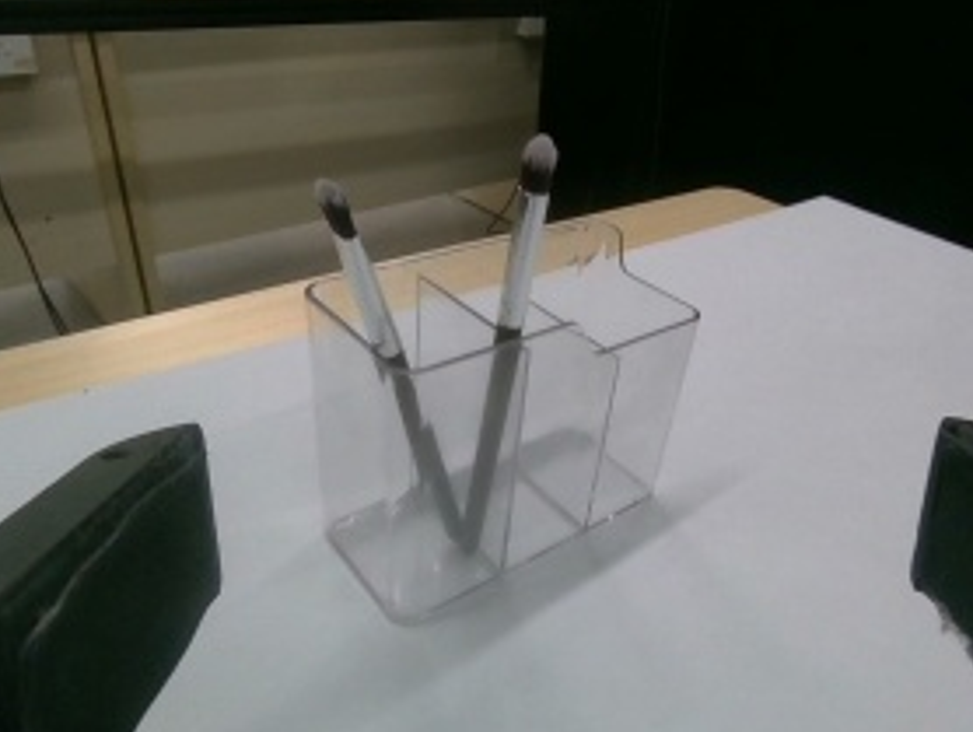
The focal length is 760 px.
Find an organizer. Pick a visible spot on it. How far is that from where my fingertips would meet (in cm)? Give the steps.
Where the fingertips would meet: pixel (556, 453), depth: about 11.4 cm
Organizer: pixel (442, 520), depth: about 23.6 cm
Ahead = object depth - fingertip depth = 23.6 - 11.4 = 12.2 cm
Right of the fingertips: about -2.5 cm
Down from the fingertips: about 2.9 cm
Straight-line distance = sqrt(ahead^2 + right^2 + down^2) = sqrt(12.2^2 + (-2.5)^2 + 2.9^2) = 12.8 cm
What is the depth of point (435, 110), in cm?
170.1
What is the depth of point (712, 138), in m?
1.402
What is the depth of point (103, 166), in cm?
128.6
